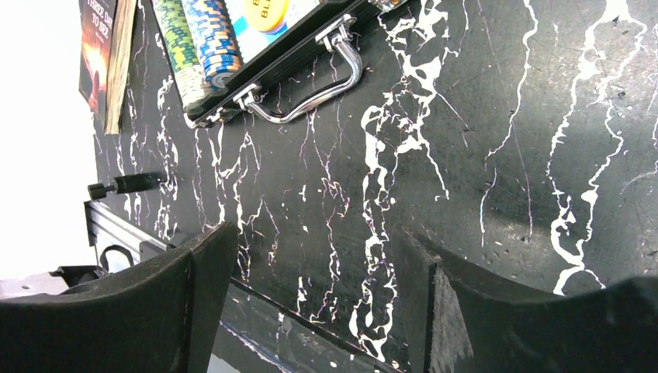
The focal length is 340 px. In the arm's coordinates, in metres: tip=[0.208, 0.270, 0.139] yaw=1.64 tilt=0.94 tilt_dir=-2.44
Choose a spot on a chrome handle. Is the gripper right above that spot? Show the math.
Chrome handle: pixel (337, 42)
Where the gripper would land: (423, 191)
Error right in the image ≈ -0.053 m
Error up in the image ≈ 0.105 m
Image right, in the arm's axes = (cos(yaw), sin(yaw)) = (cos(1.64), sin(1.64)) = (-0.069, 0.998)
Image up, in the arm's axes = (-sin(yaw), cos(yaw)) = (-0.998, -0.069)
Move = error right × image right + error up × image up = -0.053 × (-0.069, 0.998) + 0.105 × (-0.998, -0.069) = (-0.101, -0.060) m
Target = tip + move = (0.208, 0.270) + (-0.101, -0.060) = (0.107, 0.210) m
Distance to move = √((-0.101)² + (-0.060)²) = 0.117 m
Lined up (within 0.02 m)? 0.117 ≥ 0.02, so no
